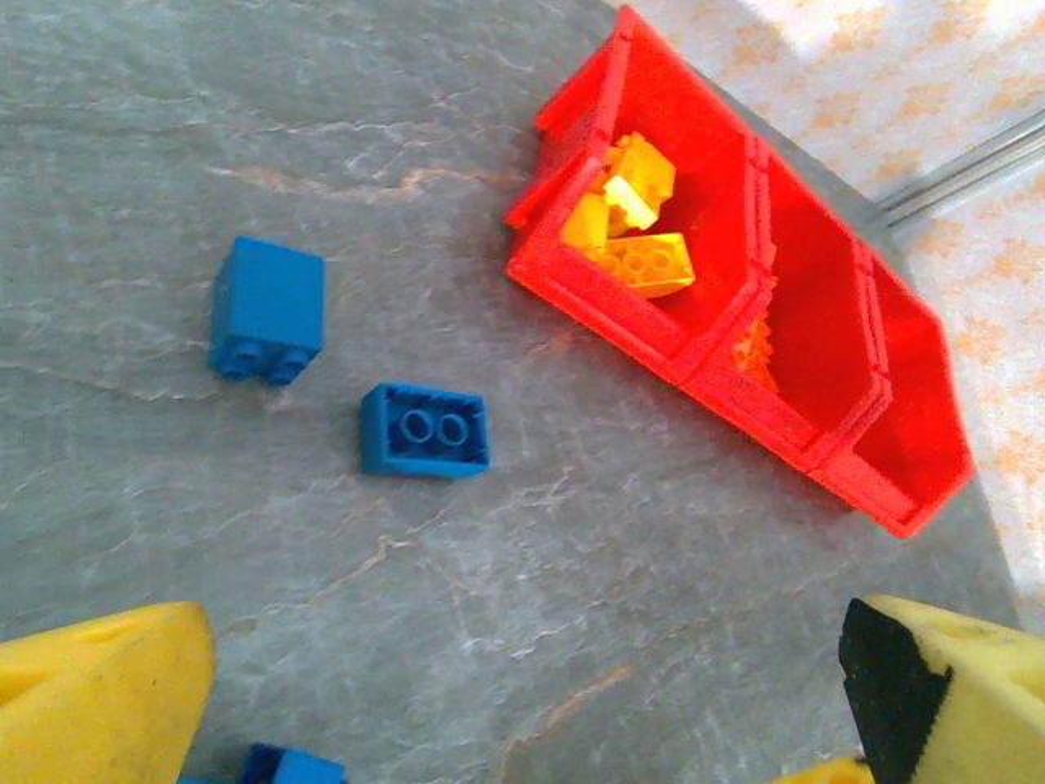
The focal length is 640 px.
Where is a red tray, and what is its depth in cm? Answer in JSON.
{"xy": [621, 319], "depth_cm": 33.0}
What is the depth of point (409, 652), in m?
0.241
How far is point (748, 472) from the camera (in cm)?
41.5
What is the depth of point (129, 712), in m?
0.079
